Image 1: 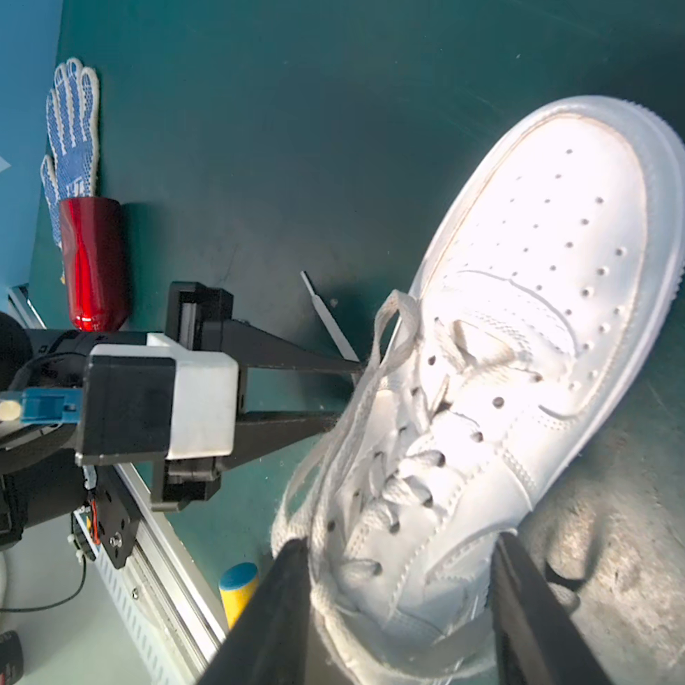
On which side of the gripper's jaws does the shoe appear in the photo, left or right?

right

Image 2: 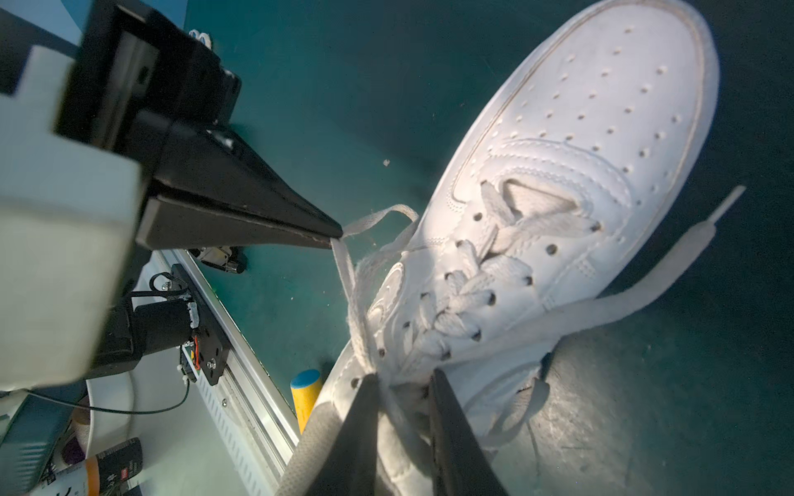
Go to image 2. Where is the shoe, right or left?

right

